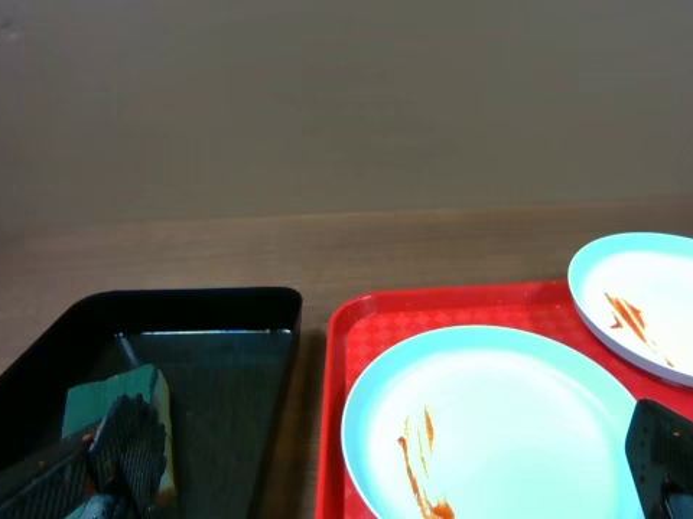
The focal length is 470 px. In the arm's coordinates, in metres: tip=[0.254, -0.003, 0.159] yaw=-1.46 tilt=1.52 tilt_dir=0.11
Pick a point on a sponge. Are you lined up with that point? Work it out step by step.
Sponge: at (91, 397)
Spot straight below the gripper: below the picture
Offset right in the picture ≈ -0.193 m
Offset up in the picture ≈ 0.146 m
Picture right, in the arm's axes = (cos(yaw), sin(yaw)) = (cos(-1.46), sin(-1.46)) = (0.111, -0.994)
Picture up, in the arm's axes = (-sin(yaw), cos(yaw)) = (0.994, 0.111)
Move = offset right × picture right + offset up × picture up = -0.193 × (0.111, -0.994) + 0.146 × (0.994, 0.111) = (0.124, 0.208) m
Goal = tip + move = (0.254, -0.003) + (0.124, 0.208) = (0.378, 0.205) m
Distance to move = √(0.124² + 0.208²) = 0.242 m
Lined up (within 0.02 m)? 0.242 ≥ 0.02, so no
